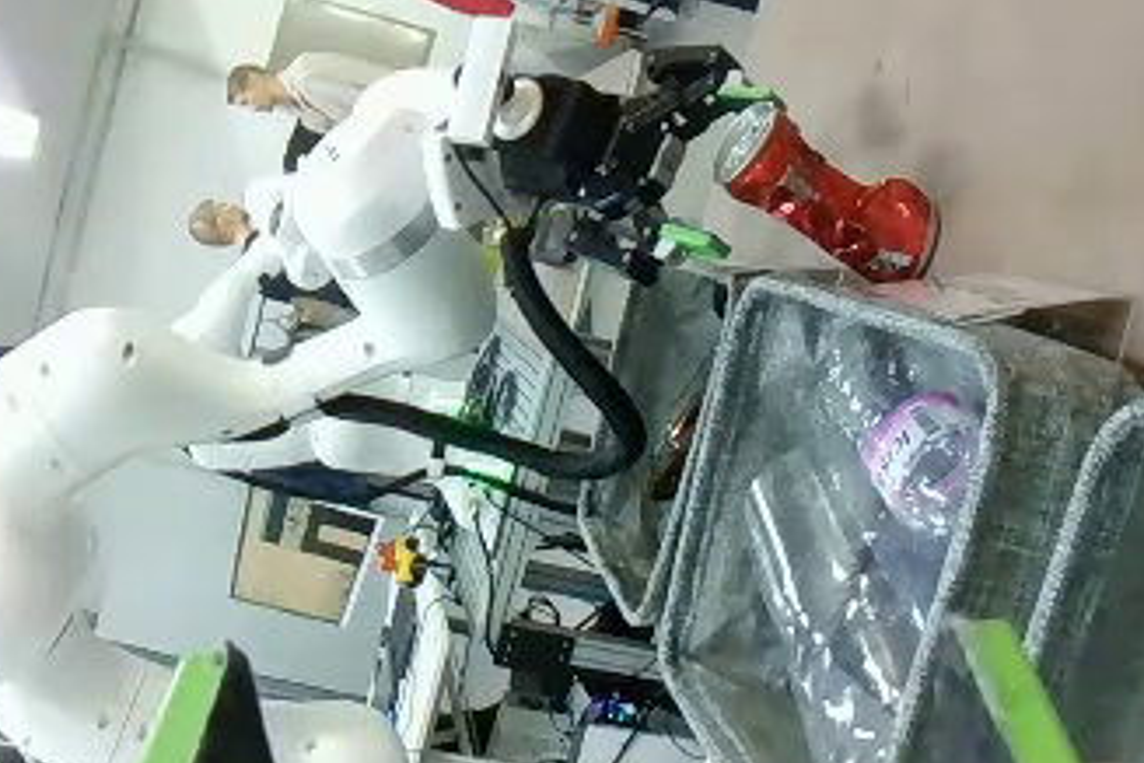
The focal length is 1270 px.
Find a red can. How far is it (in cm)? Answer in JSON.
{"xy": [879, 229], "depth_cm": 67.1}
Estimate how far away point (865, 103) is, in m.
0.83
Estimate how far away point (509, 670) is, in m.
2.59
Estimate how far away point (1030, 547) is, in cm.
39.6
